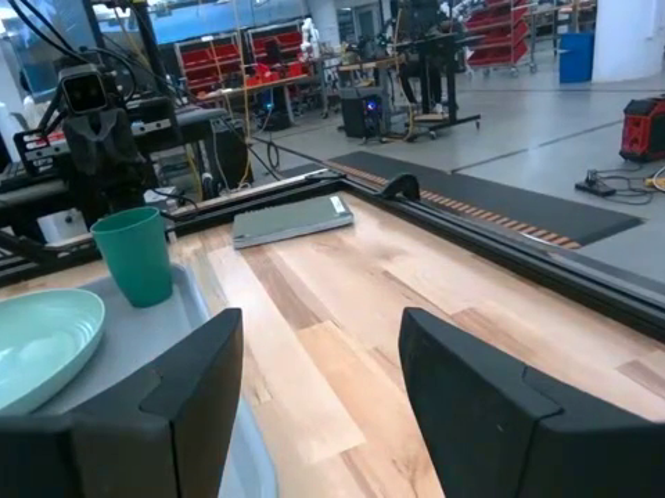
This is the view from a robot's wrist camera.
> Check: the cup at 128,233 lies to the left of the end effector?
Yep
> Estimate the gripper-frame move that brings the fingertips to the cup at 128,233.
Left 0.177 m, down 0.098 m, forward 0.369 m
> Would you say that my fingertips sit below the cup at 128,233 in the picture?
Yep
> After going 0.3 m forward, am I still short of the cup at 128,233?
Yep
